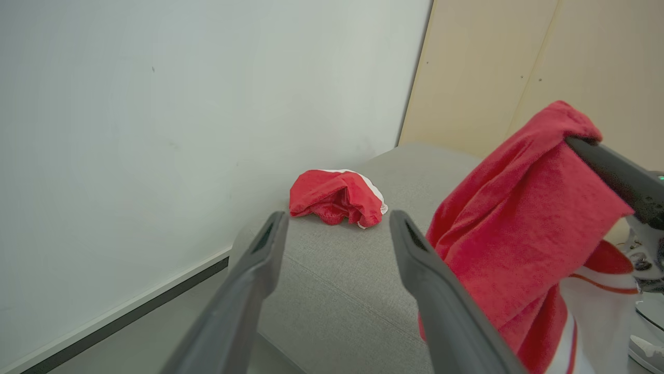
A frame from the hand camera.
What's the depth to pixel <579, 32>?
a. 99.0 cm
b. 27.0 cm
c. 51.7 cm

a

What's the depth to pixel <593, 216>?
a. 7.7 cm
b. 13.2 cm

b

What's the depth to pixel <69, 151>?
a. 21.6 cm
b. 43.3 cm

b

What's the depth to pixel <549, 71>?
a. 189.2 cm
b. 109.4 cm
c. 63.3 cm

b

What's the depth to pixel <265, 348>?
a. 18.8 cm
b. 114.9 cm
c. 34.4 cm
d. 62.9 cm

d

